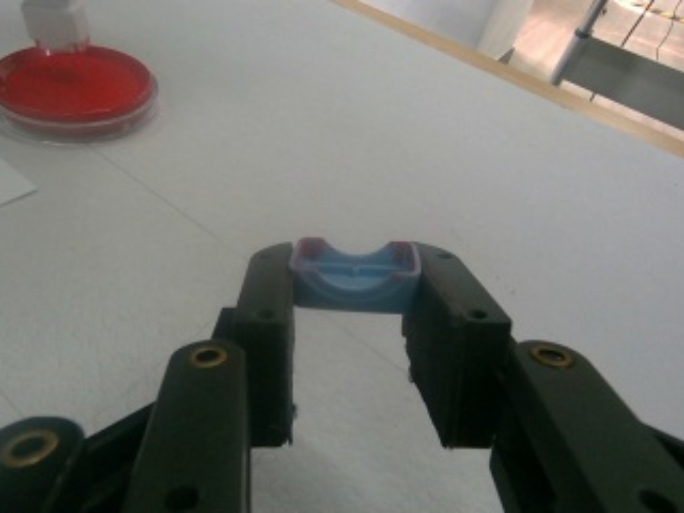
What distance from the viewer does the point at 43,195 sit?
0.605 ft

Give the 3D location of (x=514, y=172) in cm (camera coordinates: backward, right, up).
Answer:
(-28.3, 10.1, 5.0)

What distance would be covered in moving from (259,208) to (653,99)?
1.68 m

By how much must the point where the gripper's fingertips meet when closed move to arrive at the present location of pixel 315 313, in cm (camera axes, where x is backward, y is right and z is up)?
(-6.2, -1.1, -1.5)

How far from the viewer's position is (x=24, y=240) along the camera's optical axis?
0.17 metres

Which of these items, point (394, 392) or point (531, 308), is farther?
point (531, 308)

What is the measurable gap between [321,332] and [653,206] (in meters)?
0.24

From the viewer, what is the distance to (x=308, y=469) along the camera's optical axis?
0.444ft

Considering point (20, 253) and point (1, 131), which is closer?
point (20, 253)

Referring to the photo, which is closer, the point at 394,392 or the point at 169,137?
the point at 394,392

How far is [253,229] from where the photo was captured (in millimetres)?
199

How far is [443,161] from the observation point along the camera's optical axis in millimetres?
274

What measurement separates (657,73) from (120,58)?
1664mm

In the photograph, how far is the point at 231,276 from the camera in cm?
17.9

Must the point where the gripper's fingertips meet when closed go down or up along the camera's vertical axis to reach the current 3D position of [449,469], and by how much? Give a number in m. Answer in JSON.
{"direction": "down", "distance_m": 0.059}

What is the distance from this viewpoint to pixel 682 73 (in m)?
1.42

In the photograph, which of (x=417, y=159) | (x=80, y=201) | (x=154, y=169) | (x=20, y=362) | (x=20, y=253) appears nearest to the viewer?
(x=20, y=362)

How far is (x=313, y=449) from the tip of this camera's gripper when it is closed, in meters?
0.06

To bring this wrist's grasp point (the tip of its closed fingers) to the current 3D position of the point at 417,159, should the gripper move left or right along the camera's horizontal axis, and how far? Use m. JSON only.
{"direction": "right", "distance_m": 0.042}

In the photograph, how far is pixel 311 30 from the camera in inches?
14.45

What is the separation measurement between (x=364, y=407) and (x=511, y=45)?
239.9cm

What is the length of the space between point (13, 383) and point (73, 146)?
123mm

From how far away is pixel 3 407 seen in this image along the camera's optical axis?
0.412 feet

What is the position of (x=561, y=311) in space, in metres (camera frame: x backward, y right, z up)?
(-0.208, 0.095, -0.024)

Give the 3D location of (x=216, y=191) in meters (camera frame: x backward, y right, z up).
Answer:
(-0.211, -0.058, 0.030)

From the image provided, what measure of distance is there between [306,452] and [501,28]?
6.381 ft

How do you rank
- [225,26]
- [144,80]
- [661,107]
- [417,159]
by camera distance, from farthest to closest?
[661,107] > [225,26] > [417,159] > [144,80]
